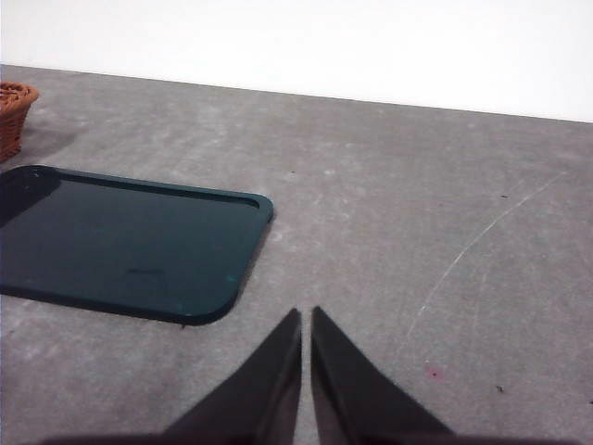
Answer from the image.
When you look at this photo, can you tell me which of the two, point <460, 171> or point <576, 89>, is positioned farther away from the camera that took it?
point <576, 89>

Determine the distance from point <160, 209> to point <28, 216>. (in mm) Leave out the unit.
108

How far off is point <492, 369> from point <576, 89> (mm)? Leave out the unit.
572

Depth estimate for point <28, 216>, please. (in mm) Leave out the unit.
359

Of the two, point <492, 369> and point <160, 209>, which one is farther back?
point <160, 209>

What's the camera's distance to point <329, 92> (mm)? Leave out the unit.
696

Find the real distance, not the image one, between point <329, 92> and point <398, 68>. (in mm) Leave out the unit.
116

